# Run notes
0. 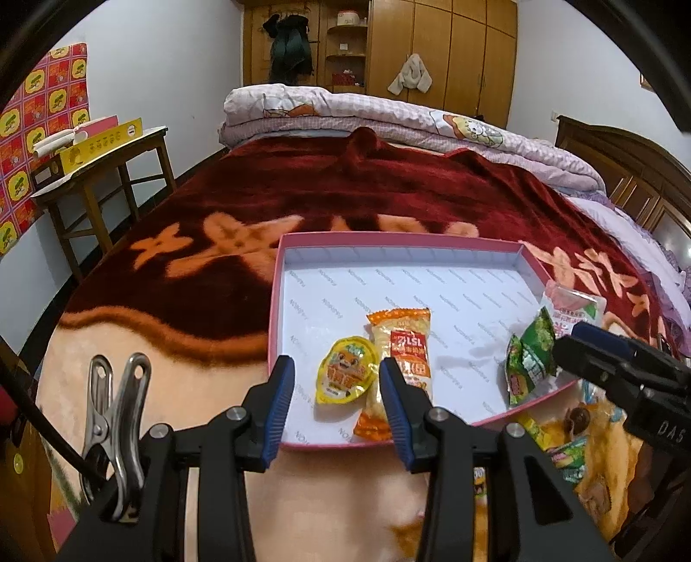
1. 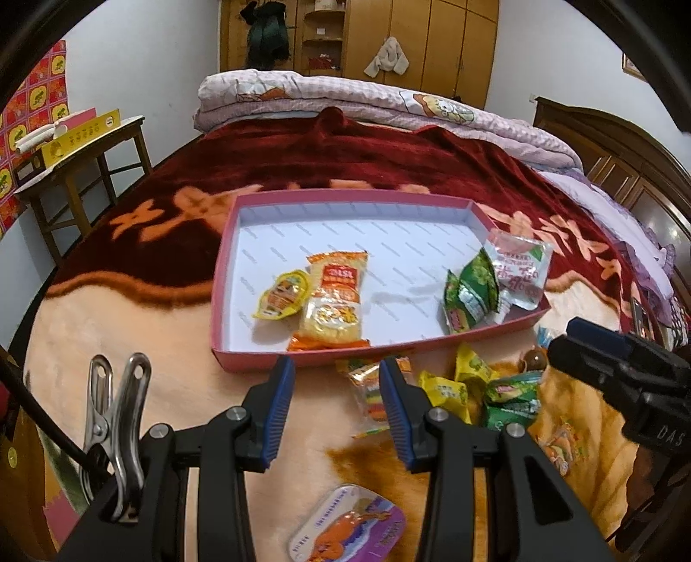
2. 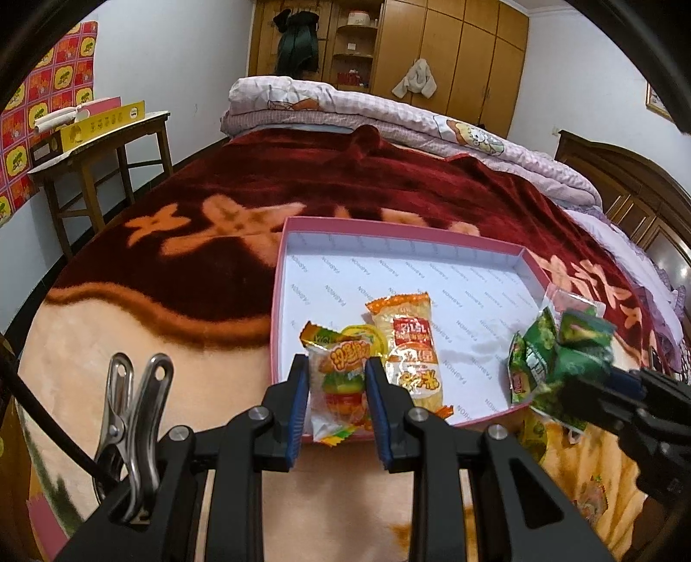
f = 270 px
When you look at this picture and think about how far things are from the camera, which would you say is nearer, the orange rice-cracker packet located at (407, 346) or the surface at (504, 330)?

orange rice-cracker packet located at (407, 346)

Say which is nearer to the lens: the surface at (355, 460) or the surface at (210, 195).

surface at (355, 460)

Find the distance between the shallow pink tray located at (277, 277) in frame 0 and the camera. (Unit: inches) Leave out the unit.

7.6

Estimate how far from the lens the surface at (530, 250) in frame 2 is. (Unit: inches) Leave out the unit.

13.9

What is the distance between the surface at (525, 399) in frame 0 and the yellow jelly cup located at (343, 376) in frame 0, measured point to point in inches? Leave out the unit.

5.6

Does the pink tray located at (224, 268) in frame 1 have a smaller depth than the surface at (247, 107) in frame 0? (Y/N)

Y

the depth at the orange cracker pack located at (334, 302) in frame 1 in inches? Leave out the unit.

6.9

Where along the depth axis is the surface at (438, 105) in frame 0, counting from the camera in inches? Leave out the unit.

79.0

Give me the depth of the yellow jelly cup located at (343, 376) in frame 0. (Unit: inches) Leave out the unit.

6.1

